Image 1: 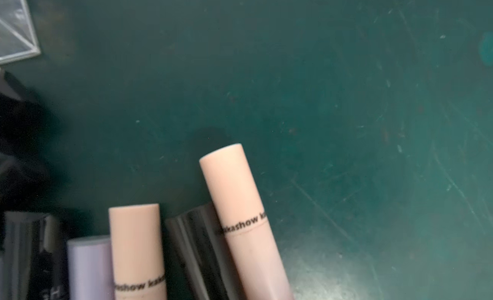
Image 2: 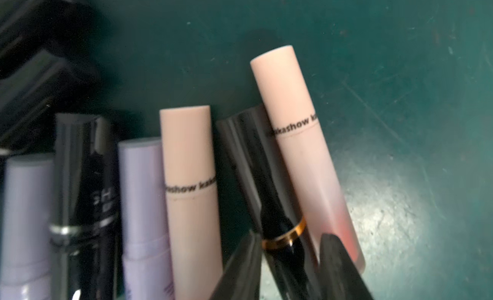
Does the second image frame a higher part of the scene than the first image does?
No
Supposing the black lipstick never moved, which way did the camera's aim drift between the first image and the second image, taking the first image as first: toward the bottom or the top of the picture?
The bottom
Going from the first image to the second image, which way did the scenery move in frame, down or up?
Up
